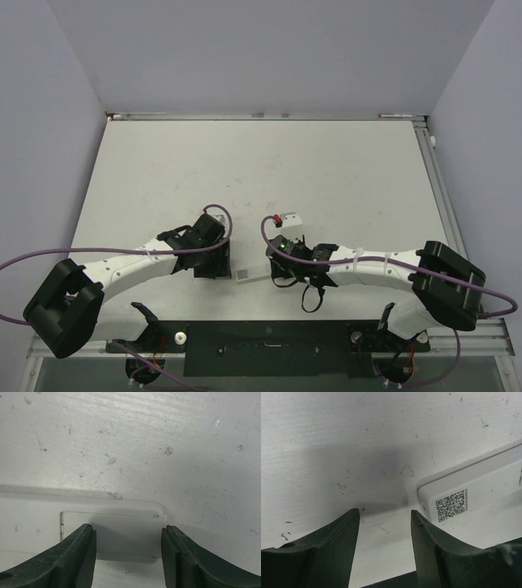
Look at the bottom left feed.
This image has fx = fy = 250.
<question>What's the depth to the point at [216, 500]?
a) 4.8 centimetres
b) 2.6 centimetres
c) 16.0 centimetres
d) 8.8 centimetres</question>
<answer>c</answer>
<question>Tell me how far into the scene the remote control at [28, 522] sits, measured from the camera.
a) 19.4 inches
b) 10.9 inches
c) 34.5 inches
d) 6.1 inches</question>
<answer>d</answer>
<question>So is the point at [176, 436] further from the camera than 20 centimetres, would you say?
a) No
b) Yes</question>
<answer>a</answer>
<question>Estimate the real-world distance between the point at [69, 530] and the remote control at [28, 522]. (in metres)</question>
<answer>0.026 metres</answer>
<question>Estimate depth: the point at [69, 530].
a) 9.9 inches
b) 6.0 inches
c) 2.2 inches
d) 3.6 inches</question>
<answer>b</answer>
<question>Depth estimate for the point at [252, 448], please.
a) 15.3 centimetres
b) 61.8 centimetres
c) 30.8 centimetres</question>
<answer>a</answer>
